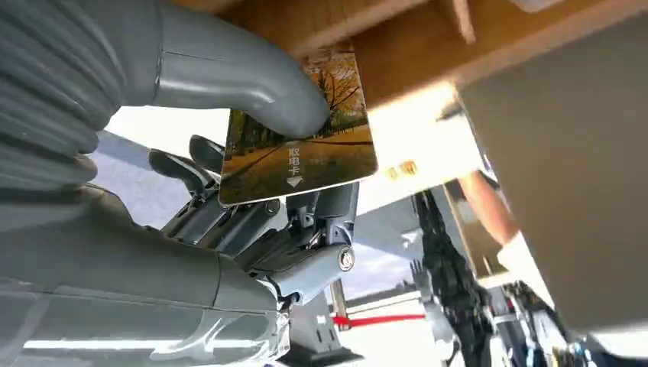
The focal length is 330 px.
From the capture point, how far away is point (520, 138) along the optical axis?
26.8 cm

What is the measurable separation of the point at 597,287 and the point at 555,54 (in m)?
0.211

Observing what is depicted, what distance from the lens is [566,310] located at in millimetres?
194

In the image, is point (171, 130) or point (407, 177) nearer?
point (171, 130)

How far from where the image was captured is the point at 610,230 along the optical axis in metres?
0.201

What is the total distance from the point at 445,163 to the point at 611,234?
33.4cm

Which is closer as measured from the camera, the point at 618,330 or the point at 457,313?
the point at 618,330

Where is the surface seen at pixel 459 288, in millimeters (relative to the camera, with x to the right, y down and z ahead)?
(766, 583, 1870)

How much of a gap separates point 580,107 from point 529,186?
78 mm

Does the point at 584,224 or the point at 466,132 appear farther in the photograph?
the point at 466,132

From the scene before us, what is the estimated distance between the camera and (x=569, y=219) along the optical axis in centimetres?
21.7

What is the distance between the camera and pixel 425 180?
57.2 cm

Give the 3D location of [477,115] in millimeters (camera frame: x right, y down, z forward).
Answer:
(144, -67, 309)

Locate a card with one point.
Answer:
(306,157)

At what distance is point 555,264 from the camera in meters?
0.209

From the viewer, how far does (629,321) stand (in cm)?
17.6

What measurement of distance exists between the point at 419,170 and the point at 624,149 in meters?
0.315

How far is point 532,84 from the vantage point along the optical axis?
0.291 meters
